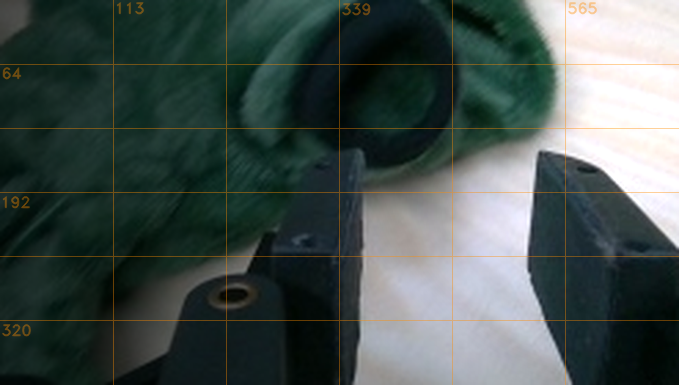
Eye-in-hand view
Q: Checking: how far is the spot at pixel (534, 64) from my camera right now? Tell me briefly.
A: About 7.1 in from the camera.
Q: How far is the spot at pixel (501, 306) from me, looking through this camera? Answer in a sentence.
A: The spot at pixel (501, 306) sits about 6.4 in away.
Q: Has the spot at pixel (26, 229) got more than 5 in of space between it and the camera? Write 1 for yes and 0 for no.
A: 1
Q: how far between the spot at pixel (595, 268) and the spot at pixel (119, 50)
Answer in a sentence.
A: They're about 5.7 in apart.
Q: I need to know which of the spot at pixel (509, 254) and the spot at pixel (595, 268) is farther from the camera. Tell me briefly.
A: The spot at pixel (509, 254), by depth.
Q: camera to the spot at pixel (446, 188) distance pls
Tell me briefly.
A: About 7.2 in from the camera.
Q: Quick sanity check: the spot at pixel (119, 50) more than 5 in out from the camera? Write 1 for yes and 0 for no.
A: 1
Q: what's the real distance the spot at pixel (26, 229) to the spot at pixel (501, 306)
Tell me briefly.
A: approx 5.0 in
